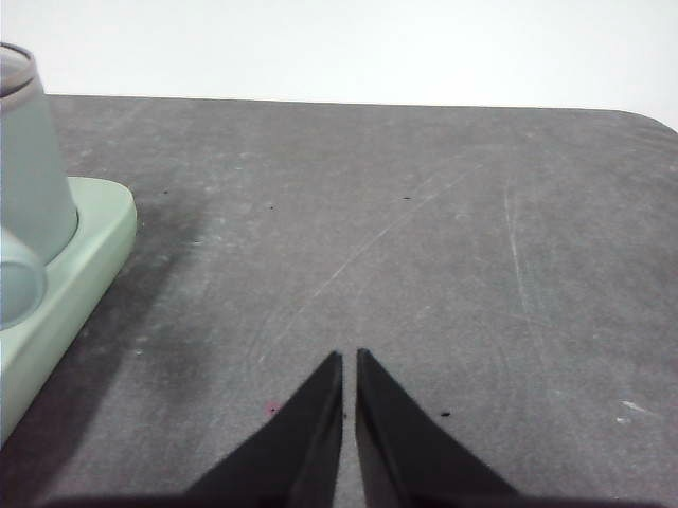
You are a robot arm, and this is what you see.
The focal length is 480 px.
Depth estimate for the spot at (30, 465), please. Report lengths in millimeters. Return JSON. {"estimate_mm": 218}
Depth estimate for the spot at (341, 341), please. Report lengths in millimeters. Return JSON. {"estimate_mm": 291}
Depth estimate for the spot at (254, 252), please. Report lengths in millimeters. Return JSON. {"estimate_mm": 368}
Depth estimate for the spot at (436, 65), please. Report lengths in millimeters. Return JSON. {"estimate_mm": 659}
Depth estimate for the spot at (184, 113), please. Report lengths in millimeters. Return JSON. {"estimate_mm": 629}
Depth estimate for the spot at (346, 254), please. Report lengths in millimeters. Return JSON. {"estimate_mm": 370}
